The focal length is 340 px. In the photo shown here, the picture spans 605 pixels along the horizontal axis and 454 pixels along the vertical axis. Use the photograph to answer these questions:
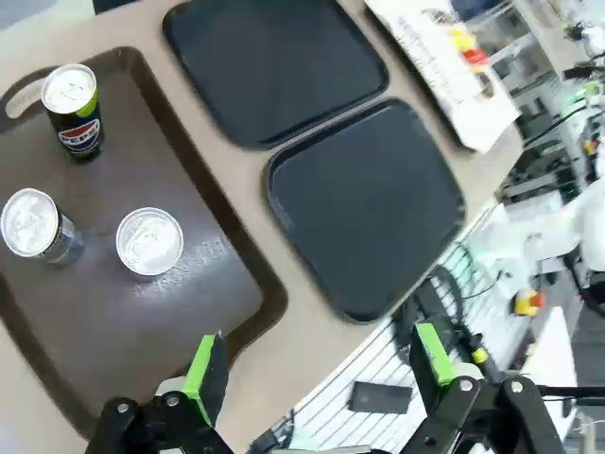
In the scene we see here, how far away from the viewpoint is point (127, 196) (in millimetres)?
347

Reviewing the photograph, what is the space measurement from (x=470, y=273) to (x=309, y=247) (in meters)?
0.569

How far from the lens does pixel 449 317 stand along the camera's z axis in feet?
2.424

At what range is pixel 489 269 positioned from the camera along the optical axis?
2.685 feet

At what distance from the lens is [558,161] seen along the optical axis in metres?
1.733

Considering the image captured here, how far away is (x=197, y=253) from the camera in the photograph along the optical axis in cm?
37.3

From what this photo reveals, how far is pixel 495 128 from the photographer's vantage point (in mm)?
677

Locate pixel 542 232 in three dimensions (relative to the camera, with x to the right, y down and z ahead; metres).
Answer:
(0.599, 0.001, 0.709)

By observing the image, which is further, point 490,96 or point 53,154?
point 490,96

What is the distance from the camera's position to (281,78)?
472mm

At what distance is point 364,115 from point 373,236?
20.0 centimetres

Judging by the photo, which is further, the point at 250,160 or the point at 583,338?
the point at 583,338

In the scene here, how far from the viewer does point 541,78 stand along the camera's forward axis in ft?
5.039

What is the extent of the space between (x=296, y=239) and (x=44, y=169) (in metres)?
0.319

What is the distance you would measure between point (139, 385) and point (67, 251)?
0.162 meters

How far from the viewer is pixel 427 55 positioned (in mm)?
570

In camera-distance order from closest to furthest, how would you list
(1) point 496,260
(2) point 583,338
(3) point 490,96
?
(3) point 490,96
(1) point 496,260
(2) point 583,338

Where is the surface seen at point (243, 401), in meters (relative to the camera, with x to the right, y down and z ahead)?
(-0.069, 0.198, 0.363)

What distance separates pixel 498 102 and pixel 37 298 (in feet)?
3.249

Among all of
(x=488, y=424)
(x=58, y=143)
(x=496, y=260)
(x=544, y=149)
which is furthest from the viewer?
(x=544, y=149)

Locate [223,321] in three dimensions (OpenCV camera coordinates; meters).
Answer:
(-0.089, 0.101, 0.372)

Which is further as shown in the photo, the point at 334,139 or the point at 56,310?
the point at 334,139

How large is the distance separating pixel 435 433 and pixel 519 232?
0.893 m
